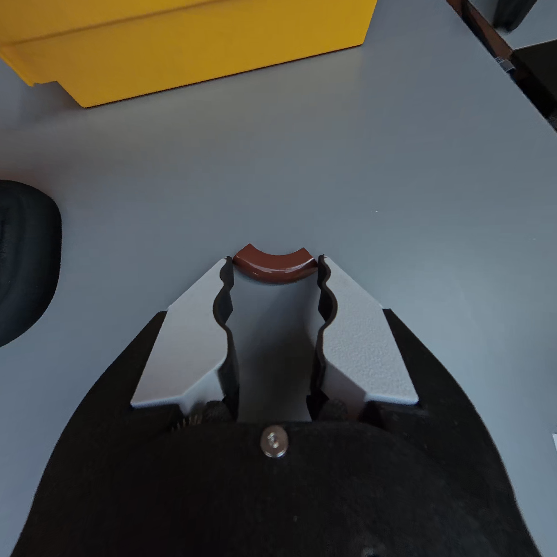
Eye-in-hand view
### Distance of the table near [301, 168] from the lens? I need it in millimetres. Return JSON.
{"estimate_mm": 183}

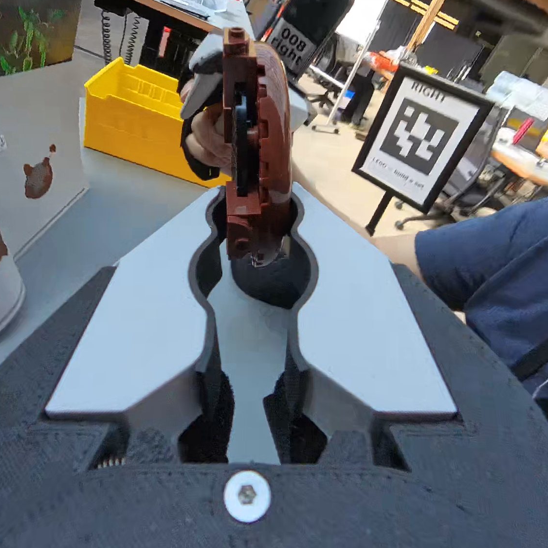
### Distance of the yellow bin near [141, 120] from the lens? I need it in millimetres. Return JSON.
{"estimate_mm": 576}

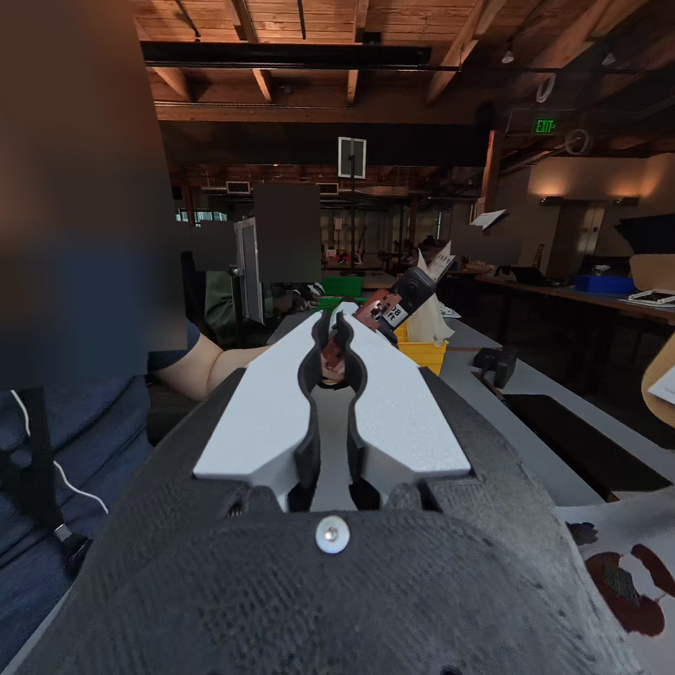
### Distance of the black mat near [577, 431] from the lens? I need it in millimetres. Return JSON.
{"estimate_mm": 489}

